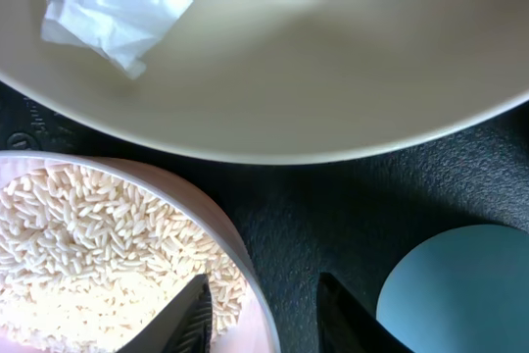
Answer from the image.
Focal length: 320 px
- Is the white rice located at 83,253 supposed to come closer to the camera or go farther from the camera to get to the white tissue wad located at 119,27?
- closer
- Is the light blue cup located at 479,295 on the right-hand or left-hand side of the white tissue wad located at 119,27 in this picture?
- right
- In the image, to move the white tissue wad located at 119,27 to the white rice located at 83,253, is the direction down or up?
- down
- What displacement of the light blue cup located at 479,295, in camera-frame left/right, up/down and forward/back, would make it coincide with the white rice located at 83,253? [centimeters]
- left 12.9 centimetres / up 1.0 centimetres / forward 1.1 centimetres
